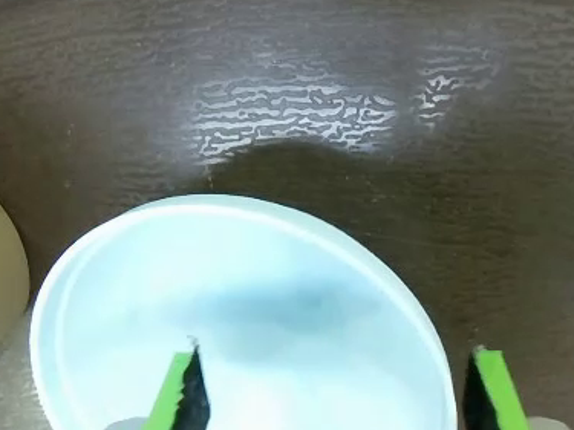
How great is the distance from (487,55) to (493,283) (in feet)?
0.228

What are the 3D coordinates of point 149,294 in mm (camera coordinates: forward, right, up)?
(152, -39, -22)

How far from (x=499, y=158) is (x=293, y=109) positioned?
0.062 metres

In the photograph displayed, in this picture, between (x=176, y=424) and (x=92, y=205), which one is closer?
(x=176, y=424)

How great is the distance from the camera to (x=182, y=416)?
12.0cm

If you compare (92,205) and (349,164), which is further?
(92,205)

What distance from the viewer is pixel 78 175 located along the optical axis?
18.3 cm

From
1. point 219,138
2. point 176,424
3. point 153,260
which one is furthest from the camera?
point 219,138

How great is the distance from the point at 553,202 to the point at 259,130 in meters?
0.090

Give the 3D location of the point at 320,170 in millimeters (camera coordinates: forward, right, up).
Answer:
(164, 10, 13)

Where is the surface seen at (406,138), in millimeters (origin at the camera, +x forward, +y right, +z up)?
(156, 34, 22)

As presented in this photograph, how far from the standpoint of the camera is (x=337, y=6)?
14.8 centimetres

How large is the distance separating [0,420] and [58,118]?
158 millimetres

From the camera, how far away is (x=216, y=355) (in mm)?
158

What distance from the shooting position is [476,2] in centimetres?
13.9

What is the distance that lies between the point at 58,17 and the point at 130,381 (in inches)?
4.71

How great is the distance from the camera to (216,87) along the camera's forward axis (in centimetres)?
16.2

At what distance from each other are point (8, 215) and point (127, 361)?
8.0cm

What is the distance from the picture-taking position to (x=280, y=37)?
0.504 ft

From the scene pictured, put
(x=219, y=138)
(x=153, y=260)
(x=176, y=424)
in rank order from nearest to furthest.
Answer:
(x=176, y=424) → (x=153, y=260) → (x=219, y=138)

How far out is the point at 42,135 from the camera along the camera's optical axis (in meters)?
0.181

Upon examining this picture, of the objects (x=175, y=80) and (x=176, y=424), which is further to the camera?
(x=175, y=80)

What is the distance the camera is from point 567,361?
0.166 m
